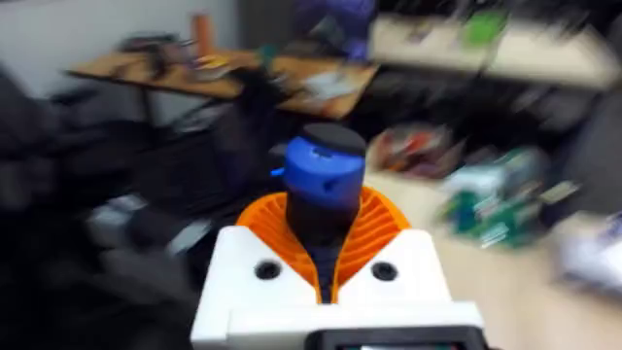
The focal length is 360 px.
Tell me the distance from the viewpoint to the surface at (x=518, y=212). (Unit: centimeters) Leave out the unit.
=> 83
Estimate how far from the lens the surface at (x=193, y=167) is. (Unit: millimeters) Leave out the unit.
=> 931
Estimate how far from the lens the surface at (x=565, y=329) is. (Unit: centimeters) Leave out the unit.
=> 61
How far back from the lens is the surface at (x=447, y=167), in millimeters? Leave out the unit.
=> 1172
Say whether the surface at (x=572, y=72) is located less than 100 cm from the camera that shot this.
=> no
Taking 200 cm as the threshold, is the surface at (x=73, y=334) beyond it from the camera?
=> no
